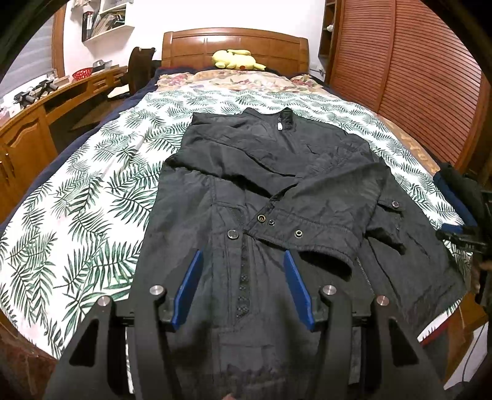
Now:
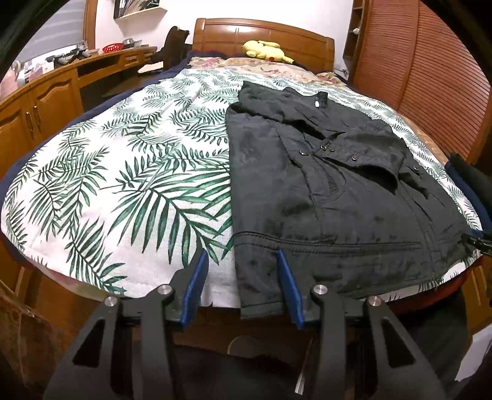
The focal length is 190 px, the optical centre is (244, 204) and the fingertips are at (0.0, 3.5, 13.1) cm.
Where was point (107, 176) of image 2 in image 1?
[56, 272]
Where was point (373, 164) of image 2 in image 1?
[319, 250]
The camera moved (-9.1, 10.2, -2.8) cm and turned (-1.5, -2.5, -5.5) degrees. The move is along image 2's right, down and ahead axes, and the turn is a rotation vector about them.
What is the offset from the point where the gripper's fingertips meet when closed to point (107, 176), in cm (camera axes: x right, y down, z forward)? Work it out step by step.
In image 1: (56, 272)
Lens distortion: too large to triangulate
Depth by eye ≈ 18.9 cm
Right of the camera ≈ -17.2 cm
Down from the camera ≈ -3.5 cm
Offset = (right, down, depth) − fingertips = (-17.2, -3.5, 18.9) − (0.0, 3.5, 13.1) = (-17.2, -7.0, 5.8) cm
Between the fingers? no
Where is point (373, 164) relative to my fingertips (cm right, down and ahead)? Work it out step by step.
In image 1: (319, 250)
Lens distortion: too large to triangulate
Depth by eye ≈ 20.4 cm
Right of the camera ≈ 17.0 cm
Down from the camera ≈ -5.3 cm
Offset = (right, down, depth) − fingertips = (17.0, -5.3, 20.4) − (0.0, 3.5, 13.1) = (17.0, -8.8, 7.3) cm
Between the fingers? no
